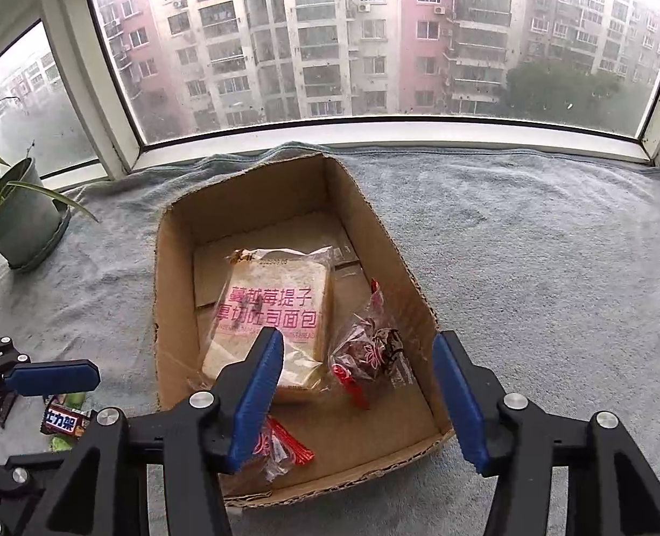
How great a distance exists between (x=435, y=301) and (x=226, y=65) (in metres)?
0.370

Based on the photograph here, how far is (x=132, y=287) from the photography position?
309 millimetres

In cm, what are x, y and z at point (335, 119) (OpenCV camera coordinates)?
(0.5, -19.6, 41.0)

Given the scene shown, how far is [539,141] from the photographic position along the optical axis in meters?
0.369

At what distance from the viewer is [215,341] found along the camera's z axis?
0.219m

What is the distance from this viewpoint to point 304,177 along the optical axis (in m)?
0.311

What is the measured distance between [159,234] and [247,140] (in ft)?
0.712

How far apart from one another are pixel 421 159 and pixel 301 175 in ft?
0.536

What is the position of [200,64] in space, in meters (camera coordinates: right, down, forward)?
(-0.173, -0.259, 0.346)

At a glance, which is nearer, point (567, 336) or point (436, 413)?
point (436, 413)

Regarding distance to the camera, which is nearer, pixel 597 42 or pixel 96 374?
pixel 96 374

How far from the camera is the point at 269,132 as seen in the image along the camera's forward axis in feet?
1.374

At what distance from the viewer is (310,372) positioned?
0.648ft

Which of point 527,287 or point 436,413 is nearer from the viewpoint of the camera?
point 436,413

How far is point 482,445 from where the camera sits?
6.4 centimetres

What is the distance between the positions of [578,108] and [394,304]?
16.78 inches

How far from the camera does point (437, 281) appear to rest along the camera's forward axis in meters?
0.276

